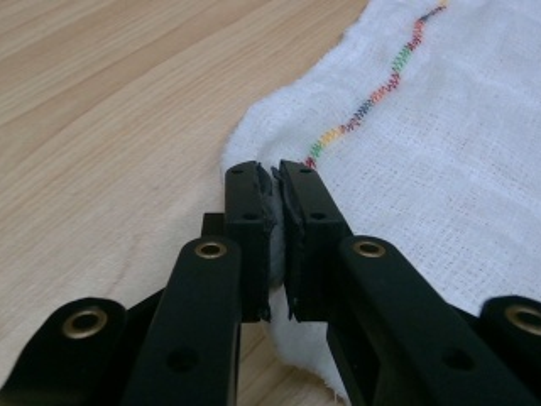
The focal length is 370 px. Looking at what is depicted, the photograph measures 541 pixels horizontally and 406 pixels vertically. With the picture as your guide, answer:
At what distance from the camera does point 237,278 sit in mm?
68

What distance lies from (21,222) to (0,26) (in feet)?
0.326

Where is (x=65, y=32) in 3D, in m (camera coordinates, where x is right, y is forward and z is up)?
(-0.090, 0.153, 0.075)

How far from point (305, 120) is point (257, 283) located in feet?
0.237

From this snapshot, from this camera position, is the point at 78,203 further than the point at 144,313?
Yes

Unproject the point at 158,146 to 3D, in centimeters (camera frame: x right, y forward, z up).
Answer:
(-4.2, 13.2, 2.1)

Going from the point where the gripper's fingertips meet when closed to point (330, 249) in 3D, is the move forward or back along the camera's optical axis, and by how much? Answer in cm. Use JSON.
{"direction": "back", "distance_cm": 3.0}

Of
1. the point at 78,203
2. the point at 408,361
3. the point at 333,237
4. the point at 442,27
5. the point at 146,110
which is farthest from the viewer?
the point at 442,27

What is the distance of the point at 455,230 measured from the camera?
4.71 inches

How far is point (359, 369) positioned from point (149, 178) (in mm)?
90

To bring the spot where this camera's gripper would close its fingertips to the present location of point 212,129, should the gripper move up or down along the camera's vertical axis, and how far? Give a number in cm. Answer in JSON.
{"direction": "up", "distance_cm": 3.4}

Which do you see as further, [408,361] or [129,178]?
[129,178]

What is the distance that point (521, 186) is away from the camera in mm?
135

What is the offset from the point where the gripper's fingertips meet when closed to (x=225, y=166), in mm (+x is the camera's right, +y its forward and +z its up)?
(-18, 15, 19)

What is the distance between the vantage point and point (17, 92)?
13.6 centimetres

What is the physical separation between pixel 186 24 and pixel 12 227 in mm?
112

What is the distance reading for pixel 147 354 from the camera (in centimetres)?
5.1

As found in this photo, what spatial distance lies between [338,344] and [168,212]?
0.070m

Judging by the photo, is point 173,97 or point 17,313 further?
point 173,97

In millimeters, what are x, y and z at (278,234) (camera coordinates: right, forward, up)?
(2, 96, -8)

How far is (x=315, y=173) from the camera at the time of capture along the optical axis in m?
0.103

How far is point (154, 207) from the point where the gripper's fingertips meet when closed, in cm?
4.2

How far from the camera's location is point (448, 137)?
0.143m

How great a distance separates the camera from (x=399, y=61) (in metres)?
0.164

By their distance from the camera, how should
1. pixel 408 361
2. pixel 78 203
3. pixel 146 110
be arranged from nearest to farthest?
pixel 408 361 < pixel 78 203 < pixel 146 110

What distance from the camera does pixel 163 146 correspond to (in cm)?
13.3
